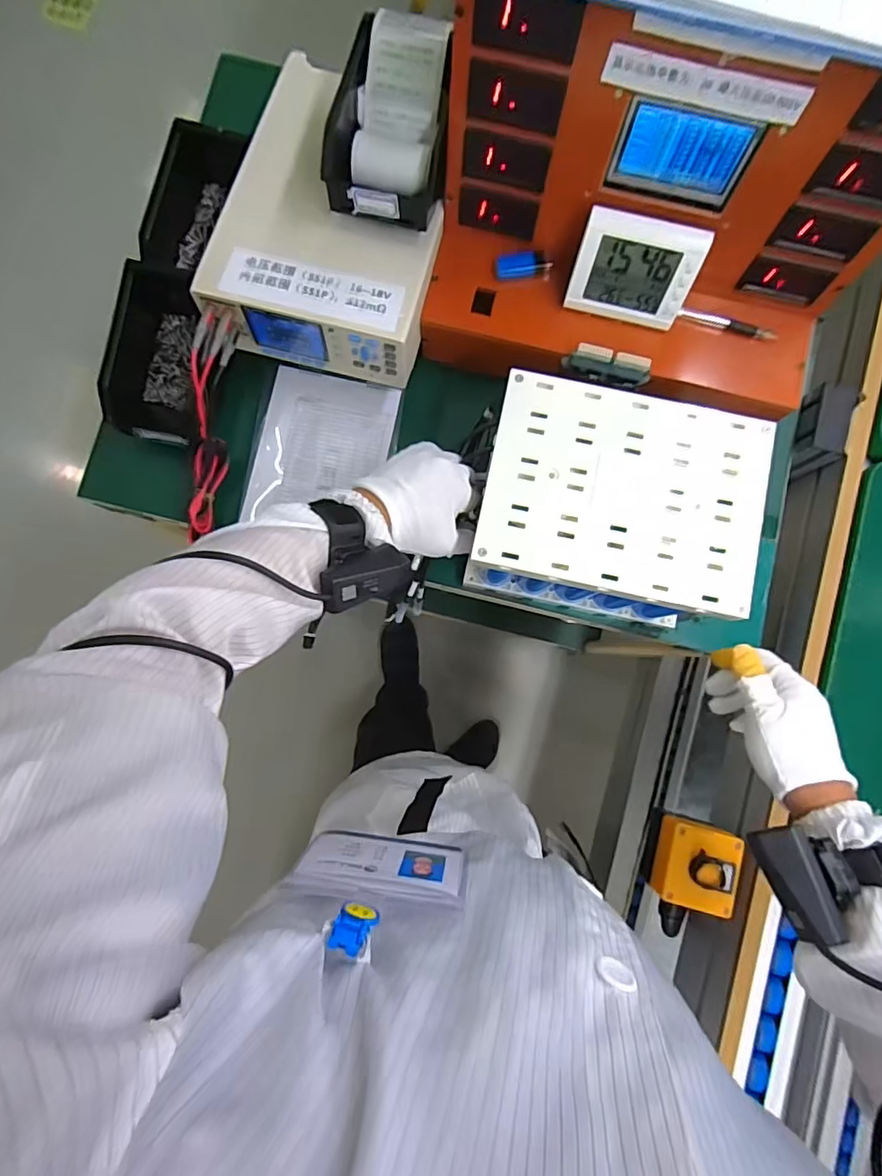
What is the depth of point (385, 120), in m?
0.49
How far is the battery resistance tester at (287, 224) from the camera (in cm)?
56.7
